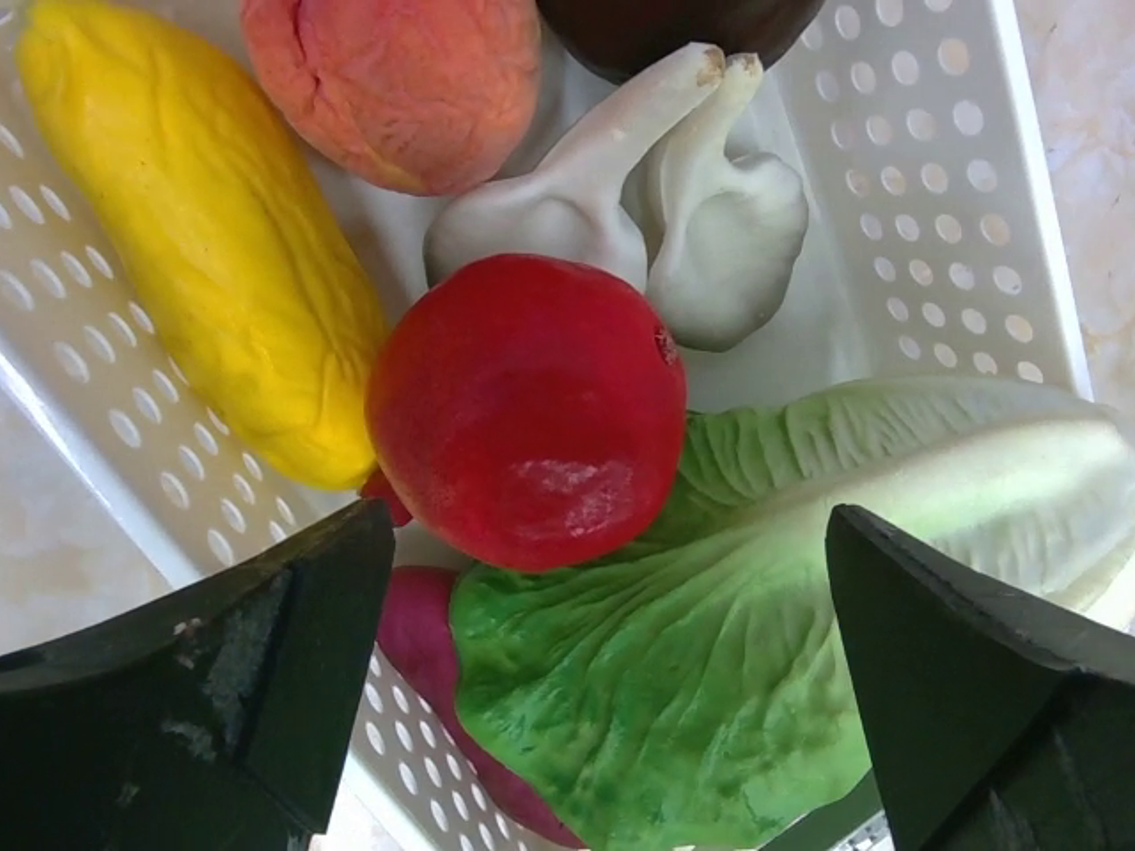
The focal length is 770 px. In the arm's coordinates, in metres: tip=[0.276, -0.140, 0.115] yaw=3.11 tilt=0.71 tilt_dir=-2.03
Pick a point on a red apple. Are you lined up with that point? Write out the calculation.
Red apple: at (527, 408)
Where the gripper would land if it went straight down: (581, 502)
Offset right in the picture ≈ -0.012 m
Offset up in the picture ≈ 0.021 m
Picture right, in the arm's axes = (cos(yaw), sin(yaw)) = (cos(3.11), sin(3.11)) = (-1.000, 0.032)
Picture up, in the arm's axes = (-sin(yaw), cos(yaw)) = (-0.032, -1.000)
Move = offset right · picture right + offset up · picture up = -0.012 · (-1.000, 0.032) + 0.021 · (-0.032, -1.000) = (0.011, -0.021) m
Goal = tip + move = (0.276, -0.140) + (0.011, -0.021) = (0.287, -0.161) m
Length of the move = √(0.011² + (-0.021)²) = 0.024 m
Lined up (within 0.02 m)? 0.024 ≥ 0.02, so no
